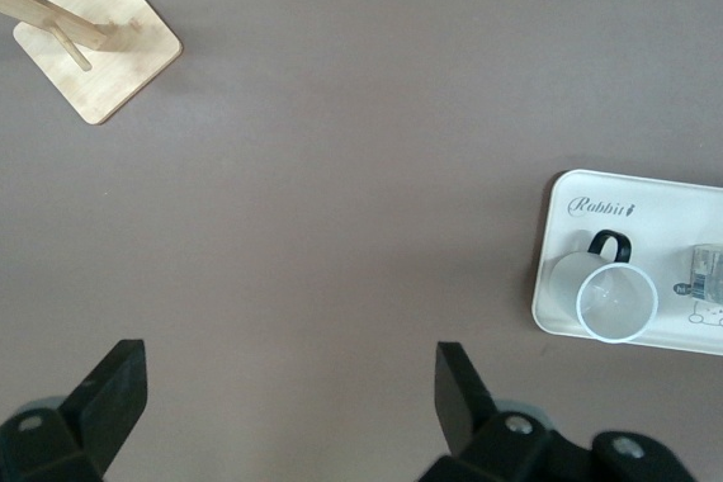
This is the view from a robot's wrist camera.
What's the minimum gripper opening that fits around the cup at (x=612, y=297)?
10 cm
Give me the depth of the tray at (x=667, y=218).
65 cm
